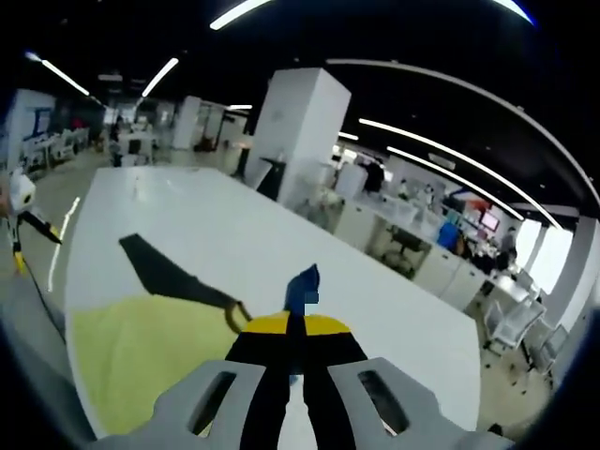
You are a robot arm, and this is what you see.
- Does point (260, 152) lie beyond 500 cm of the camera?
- nope
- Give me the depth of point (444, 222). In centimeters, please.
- 180.9 cm
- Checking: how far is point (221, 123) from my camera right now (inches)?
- 210.7 in
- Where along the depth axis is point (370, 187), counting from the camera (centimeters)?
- 413.3 cm
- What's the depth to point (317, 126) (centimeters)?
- 280.2 cm
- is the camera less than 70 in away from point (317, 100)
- nope
